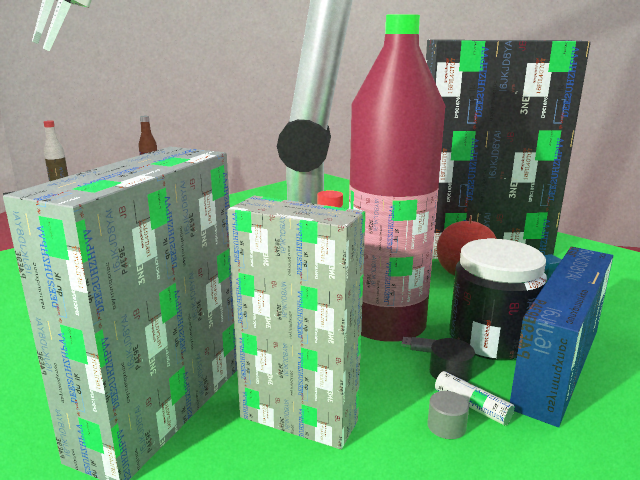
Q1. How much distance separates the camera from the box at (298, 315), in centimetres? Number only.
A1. 38.7

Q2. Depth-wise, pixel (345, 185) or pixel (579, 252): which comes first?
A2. pixel (579, 252)

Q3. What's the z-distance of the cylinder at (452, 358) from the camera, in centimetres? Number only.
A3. 48.6

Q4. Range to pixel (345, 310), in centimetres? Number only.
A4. 37.1

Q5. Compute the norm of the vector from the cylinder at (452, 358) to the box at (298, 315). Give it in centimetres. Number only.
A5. 17.4

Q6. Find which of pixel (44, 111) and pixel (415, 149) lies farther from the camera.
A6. pixel (44, 111)

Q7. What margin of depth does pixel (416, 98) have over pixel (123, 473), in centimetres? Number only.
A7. 9.7

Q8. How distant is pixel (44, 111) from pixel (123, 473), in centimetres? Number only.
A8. 355.0

